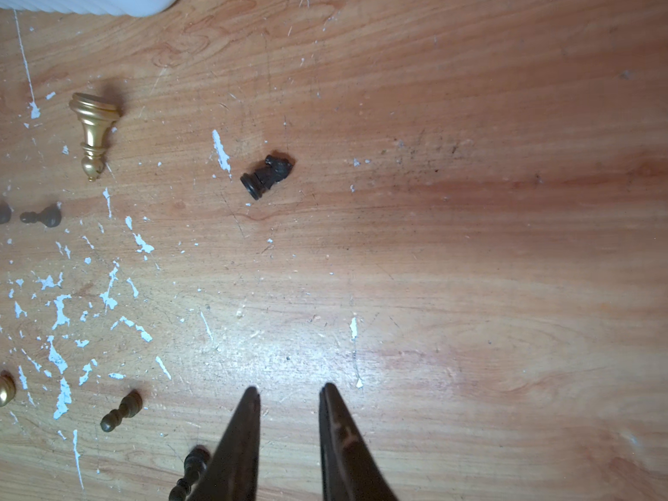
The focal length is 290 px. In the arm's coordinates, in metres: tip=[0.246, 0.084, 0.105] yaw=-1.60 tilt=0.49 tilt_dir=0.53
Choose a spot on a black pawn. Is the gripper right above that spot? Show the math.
Black pawn: pixel (191, 470)
Where the gripper would land: (333, 313)
Error right in the picture ~ -0.098 m
Error up in the picture ~ -0.113 m
Picture right, in the arm's axes = (cos(yaw), sin(yaw)) = (cos(-1.60), sin(-1.60)) = (-0.029, -1.000)
Picture up, in the arm's axes = (-sin(yaw), cos(yaw)) = (1.000, -0.029)
Move = error right * picture right + error up * picture up = -0.098 * (-0.029, -1.000) + (-0.113) * (1.000, -0.029) = (-0.110, 0.101) m
New position = tip + move = (0.246, 0.084) + (-0.110, 0.101) = (0.136, 0.185) m
Length of the move = sqrt((-0.110)**2 + 0.101**2) = 0.149 m
Lined up (within 0.02 m)? 0.149 >= 0.02, so no
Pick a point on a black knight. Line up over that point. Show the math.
Black knight: pixel (268, 176)
Where the gripper would land: (333, 313)
Error right in the picture ~ -0.040 m
Error up in the picture ~ 0.081 m
Picture right, in the arm's axes = (cos(yaw), sin(yaw)) = (cos(-1.60), sin(-1.60)) = (-0.029, -1.000)
Picture up, in the arm's axes = (-sin(yaw), cos(yaw)) = (1.000, -0.029)
Move = error right * picture right + error up * picture up = -0.040 * (-0.029, -1.000) + 0.081 * (1.000, -0.029) = (0.082, 0.038) m
New position = tip + move = (0.246, 0.084) + (0.082, 0.038) = (0.328, 0.122) m
Length of the move = sqrt(0.082**2 + 0.038**2) = 0.090 m
Lined up already (within 0.02 m)? 0.090 >= 0.02, so no
